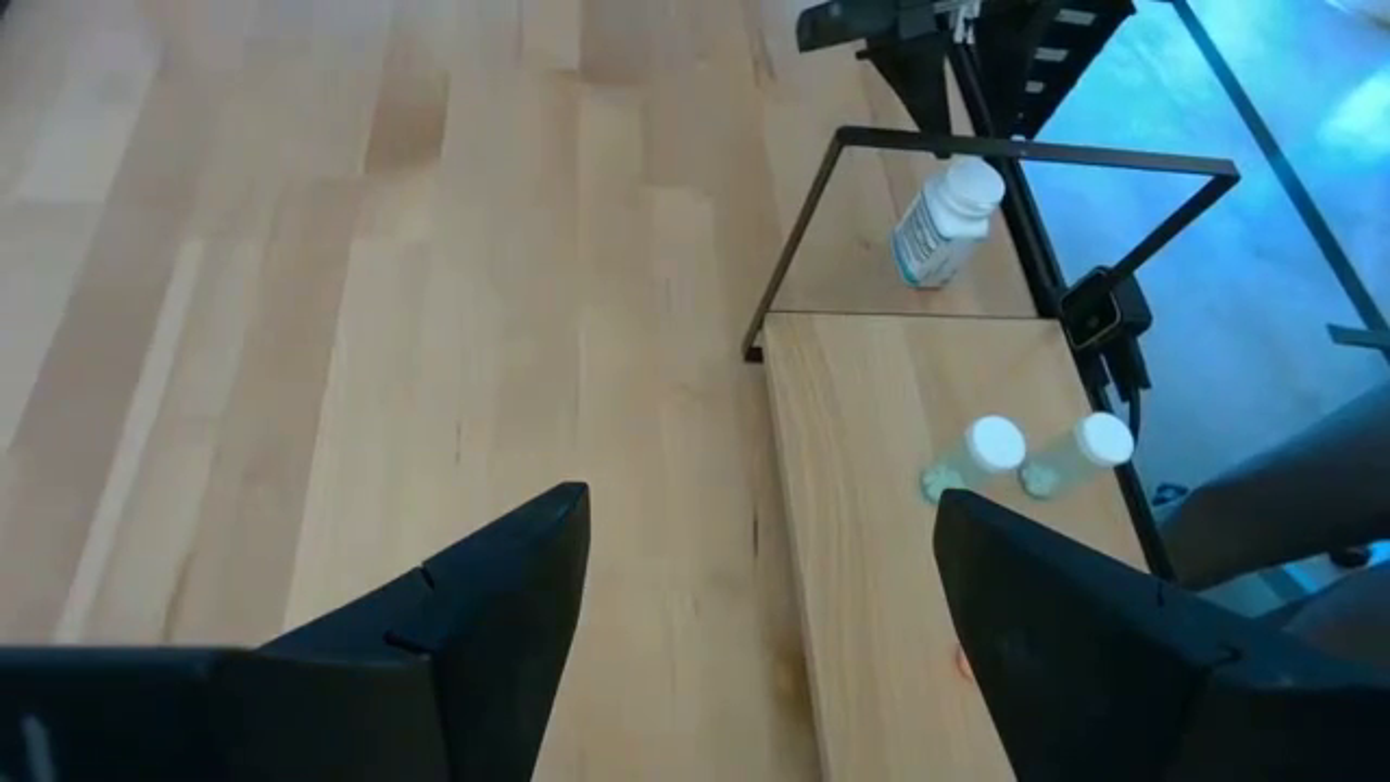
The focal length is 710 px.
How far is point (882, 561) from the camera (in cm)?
35.4
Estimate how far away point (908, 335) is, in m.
0.422
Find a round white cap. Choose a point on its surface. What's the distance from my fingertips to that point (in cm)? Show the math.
Where the fingertips would meet: at (766, 520), depth ~ 11.0 cm
Round white cap: at (995, 446), depth ~ 32.3 cm
Ahead = object depth - fingertip depth = 32.3 - 11.0 = 21.3 cm
Right of the fingertips ~ 12.5 cm
Down from the fingertips ~ 0.3 cm
Straight-line distance = sqrt(ahead**2 + right**2 + down**2) = sqrt(21.3**2 + 12.5**2 + 0.3**2) = 24.7 cm
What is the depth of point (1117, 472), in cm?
44.4
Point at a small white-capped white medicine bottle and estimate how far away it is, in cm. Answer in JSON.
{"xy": [1089, 448], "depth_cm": 33.6}
